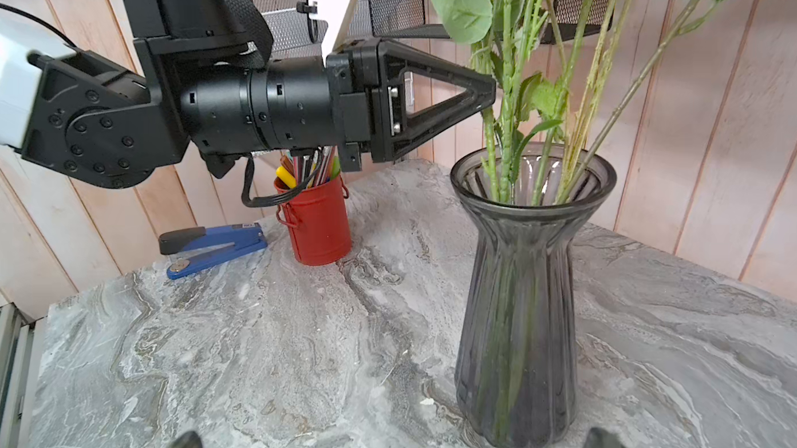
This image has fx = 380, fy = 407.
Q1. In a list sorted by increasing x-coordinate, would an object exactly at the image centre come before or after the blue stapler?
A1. after

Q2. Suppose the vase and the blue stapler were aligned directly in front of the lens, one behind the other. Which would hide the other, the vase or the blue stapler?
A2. the vase

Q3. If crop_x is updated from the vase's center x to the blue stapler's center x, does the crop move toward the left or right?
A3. left

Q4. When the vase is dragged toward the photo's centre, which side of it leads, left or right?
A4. left

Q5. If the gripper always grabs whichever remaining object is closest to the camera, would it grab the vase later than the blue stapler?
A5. no

